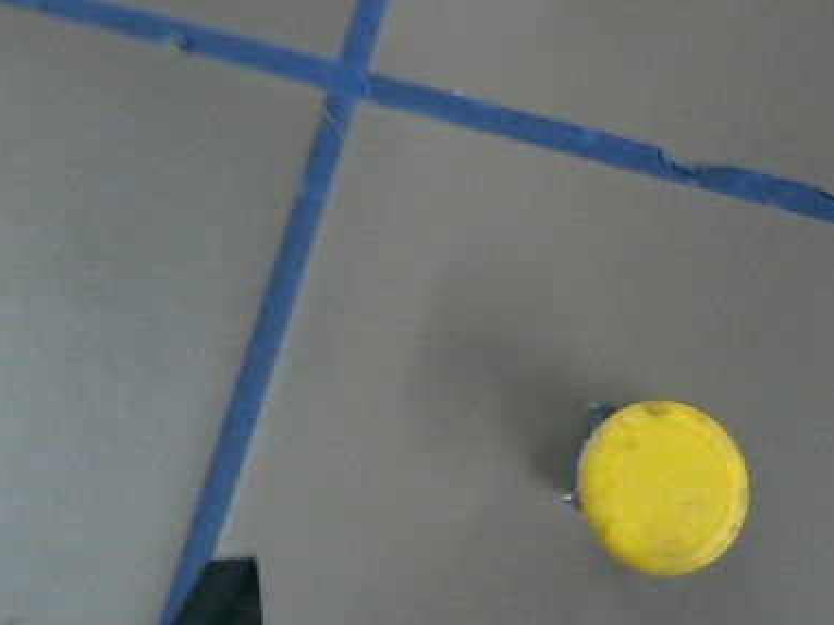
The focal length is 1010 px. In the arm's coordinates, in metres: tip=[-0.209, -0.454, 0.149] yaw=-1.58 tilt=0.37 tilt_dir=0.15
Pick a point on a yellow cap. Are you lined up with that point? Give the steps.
Yellow cap: at (665, 480)
Going straight down, the gripper lands at: (563, 524)
Offset right in the picture ~ 0.023 m
Offset up in the picture ~ 0.012 m
Picture right, in the arm's axes = (cos(yaw), sin(yaw)) = (cos(-1.58), sin(-1.58)) = (-0.009, -1.000)
Picture up, in the arm's axes = (-sin(yaw), cos(yaw)) = (1.000, -0.009)
Move = offset right * picture right + offset up * picture up = 0.023 * (-0.009, -1.000) + 0.012 * (1.000, -0.009) = (0.012, -0.023) m
Target = tip + move = (-0.209, -0.454) + (0.012, -0.023) = (-0.197, -0.477) m
Length of the move = sqrt(0.012**2 + (-0.023)**2) = 0.026 m
Lined up (within 0.02 m)? 0.026 >= 0.02, so no
